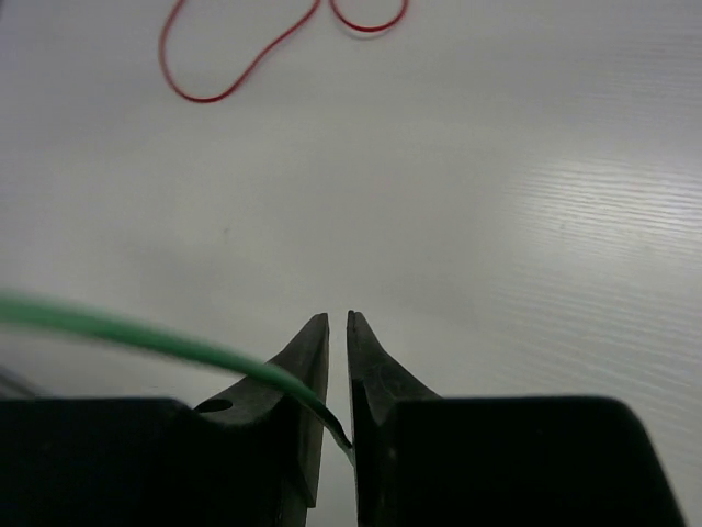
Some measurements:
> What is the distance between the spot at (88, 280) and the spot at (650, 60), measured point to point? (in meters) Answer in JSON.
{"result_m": 0.471}
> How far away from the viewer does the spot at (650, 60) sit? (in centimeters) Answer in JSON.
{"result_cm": 25.3}
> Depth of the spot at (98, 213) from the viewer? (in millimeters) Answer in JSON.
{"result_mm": 412}
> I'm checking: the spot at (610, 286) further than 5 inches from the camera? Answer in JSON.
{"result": true}
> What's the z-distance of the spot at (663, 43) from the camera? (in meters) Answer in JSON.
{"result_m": 0.252}
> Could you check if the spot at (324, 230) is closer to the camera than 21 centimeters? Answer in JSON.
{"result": false}
